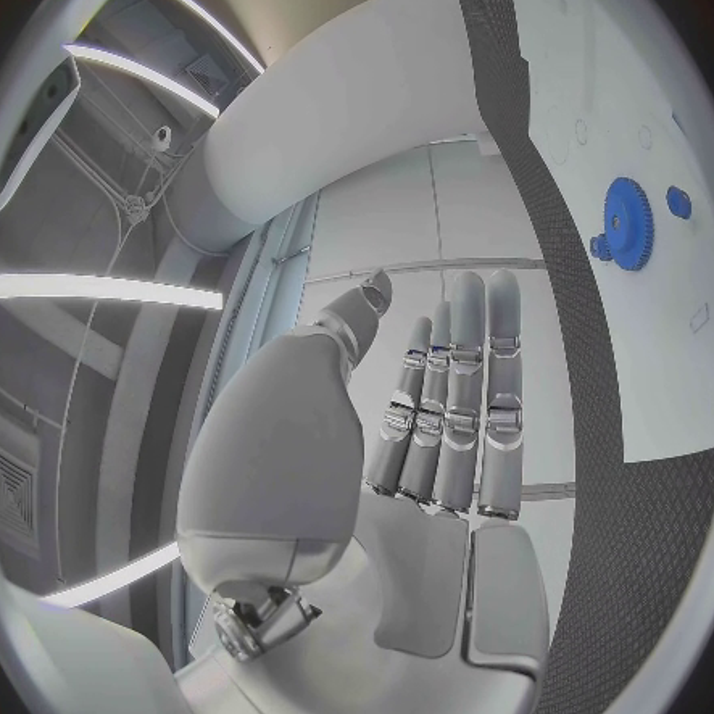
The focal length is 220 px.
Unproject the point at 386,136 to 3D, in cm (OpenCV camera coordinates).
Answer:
(16.9, -102.4, 103.0)

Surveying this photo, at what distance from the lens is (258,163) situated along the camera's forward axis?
3.674ft

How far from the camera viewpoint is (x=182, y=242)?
1.405 metres

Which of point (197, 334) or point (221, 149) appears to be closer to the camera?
point (221, 149)

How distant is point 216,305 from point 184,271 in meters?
0.579

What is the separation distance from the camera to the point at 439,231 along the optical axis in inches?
46.58

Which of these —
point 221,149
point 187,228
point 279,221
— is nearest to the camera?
point 221,149

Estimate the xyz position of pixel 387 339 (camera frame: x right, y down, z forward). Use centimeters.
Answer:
(15.1, -7.1, 108.1)

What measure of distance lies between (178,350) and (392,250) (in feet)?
5.697

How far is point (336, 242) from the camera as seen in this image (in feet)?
4.747

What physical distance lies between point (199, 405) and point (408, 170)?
84.75 inches

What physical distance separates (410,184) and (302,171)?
2.510 ft

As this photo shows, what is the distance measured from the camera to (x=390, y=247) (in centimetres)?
126.6

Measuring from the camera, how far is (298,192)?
1.357 m

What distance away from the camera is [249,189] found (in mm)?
1256

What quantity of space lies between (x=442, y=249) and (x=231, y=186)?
1.423 m

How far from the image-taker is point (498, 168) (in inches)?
47.25

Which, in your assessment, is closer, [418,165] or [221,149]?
[221,149]

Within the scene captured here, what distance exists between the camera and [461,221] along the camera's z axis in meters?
1.153

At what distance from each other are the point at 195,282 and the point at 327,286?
126.9 cm

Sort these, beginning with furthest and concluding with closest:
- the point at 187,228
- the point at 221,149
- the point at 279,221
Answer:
the point at 279,221
the point at 187,228
the point at 221,149

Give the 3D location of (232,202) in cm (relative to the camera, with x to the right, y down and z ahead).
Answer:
(-90.0, -91.4, 131.2)

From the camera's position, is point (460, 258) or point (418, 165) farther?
point (418, 165)
